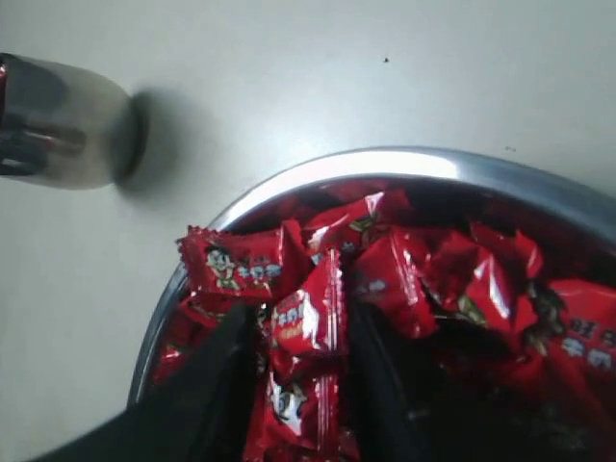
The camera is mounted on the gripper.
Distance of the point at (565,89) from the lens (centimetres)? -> I'd say 12.8 centimetres.
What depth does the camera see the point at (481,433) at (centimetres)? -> Its depth is about 6.6 centimetres.
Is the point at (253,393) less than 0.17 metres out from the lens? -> Yes
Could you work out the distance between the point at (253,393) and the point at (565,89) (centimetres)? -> They're about 11.2 centimetres apart.
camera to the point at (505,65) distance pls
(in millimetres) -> Close to 140 millimetres.
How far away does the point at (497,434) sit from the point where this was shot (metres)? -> It's 0.066 metres away.
